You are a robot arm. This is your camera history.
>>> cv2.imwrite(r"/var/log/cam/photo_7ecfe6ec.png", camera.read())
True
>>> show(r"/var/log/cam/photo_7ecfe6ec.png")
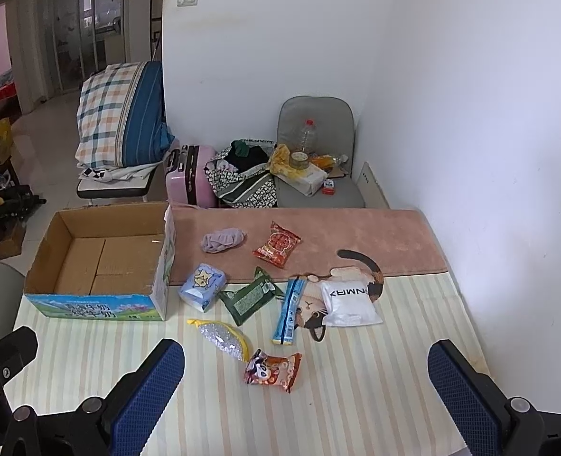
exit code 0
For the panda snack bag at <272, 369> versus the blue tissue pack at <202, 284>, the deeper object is the blue tissue pack.
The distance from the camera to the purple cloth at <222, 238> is 69cm.
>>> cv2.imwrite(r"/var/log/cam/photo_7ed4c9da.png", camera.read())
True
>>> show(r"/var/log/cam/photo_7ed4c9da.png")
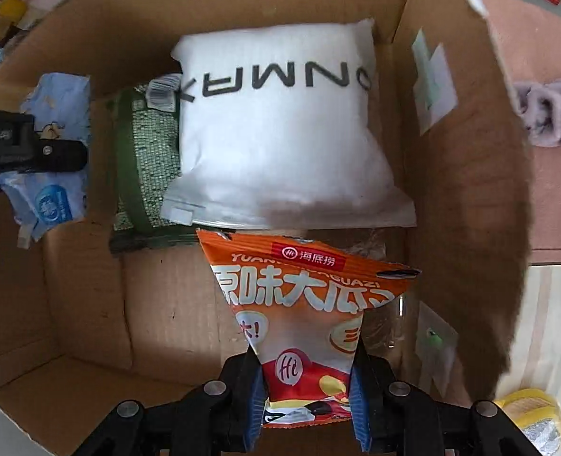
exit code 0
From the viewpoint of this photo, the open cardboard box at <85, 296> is 21cm away.
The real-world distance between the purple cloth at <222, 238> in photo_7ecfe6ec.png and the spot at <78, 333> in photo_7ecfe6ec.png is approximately 42cm.
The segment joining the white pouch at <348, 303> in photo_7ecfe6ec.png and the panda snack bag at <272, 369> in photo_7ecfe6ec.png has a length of 22cm.
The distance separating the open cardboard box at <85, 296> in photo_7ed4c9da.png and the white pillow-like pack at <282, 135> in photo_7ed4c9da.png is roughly 22cm.
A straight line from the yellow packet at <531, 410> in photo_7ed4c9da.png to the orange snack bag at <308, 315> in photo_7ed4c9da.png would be 22cm long.
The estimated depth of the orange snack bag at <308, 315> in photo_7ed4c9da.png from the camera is 9cm.
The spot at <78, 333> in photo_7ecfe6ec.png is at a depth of 51cm.
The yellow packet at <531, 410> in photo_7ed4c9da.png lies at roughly 13cm from the camera.
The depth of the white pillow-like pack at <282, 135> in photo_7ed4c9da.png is 11cm.
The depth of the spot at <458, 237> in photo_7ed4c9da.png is 9cm.
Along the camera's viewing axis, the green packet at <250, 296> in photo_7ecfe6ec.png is 59cm out.
